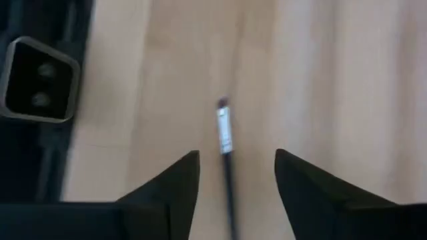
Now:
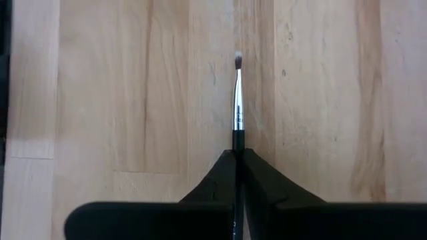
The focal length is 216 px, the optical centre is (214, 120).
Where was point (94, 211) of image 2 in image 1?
on the gripper
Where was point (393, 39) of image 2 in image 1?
out of view
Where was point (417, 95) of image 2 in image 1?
out of view
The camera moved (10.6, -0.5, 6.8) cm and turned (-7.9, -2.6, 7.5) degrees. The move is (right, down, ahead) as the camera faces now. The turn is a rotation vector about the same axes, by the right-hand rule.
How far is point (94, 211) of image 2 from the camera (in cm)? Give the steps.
Match in image 1: it moves with the camera, so can't triangulate
Depth by eye ≈ 2.8 cm
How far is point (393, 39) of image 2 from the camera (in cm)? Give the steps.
Match in image 1: out of view, so can't triangulate
Depth by eye ≈ 6.6 cm
